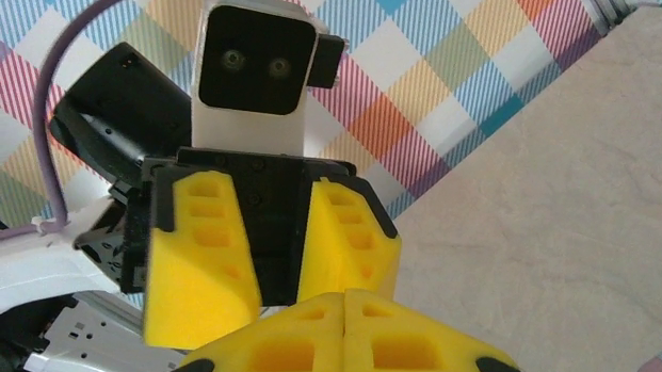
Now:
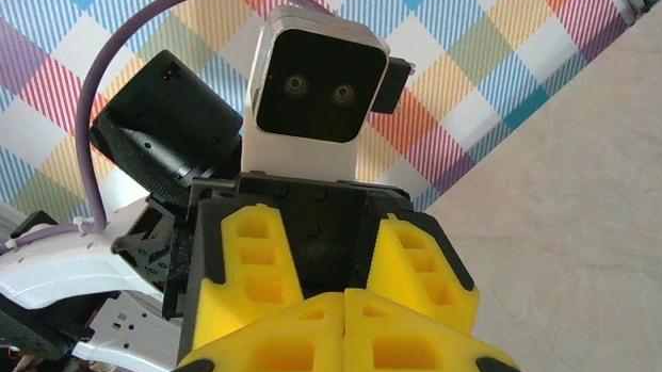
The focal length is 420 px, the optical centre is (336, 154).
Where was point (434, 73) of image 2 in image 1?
[410, 77]
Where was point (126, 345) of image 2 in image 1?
[83, 355]
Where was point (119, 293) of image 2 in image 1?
[77, 301]
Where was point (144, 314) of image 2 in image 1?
[103, 323]
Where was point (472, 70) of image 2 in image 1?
[449, 77]
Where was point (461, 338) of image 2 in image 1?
on the gripper
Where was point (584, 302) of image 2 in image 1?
[548, 313]
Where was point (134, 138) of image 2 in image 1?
moved
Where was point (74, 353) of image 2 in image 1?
[26, 366]
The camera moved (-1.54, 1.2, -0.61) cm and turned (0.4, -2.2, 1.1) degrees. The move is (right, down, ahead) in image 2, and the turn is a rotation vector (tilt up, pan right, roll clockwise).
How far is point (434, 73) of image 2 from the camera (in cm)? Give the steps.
In image 1: (410, 77)
Lens distortion: small
Without the rotation = (410, 77) rotated by (-0.4, 2.2, -1.1) degrees = (425, 78)
Disparity in x = 425 - 434 = -9 px, too small to triangulate
Estimated depth ~ 70.7 cm
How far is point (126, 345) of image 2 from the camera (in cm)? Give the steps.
In image 1: (83, 355)
Lens distortion: small
Without the rotation = (83, 355) rotated by (-0.4, 2.2, -1.1) degrees = (108, 359)
Disparity in x = 108 - 126 = -18 px
Pixels from centre = 108 - 336 = -228 px
Depth = (focal length * move right - pixels from centre * move ahead) / disparity = (420 * (-1.54) - (-228) * (-0.61)) / (-18) = (-646.8 - 139.08) / (-18) = -785.88 / (-18) = 43.7 cm
